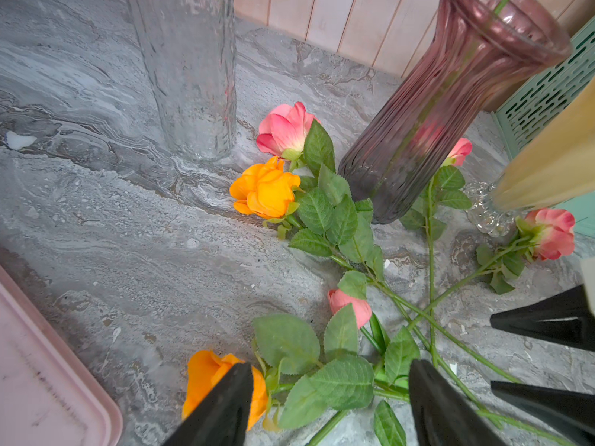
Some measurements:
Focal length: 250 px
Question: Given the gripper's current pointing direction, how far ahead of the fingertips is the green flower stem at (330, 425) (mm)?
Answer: 50 mm

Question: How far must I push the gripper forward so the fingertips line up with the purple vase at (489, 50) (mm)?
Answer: 117 mm

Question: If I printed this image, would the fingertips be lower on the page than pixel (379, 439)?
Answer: no

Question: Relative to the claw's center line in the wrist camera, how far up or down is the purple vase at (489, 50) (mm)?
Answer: 110 mm up

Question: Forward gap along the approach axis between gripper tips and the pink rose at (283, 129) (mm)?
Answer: 239 mm

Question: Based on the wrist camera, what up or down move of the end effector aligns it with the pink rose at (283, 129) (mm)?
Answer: 54 mm up

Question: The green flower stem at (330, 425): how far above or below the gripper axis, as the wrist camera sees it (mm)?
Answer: 135 mm down

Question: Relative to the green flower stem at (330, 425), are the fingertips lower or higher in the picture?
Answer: higher

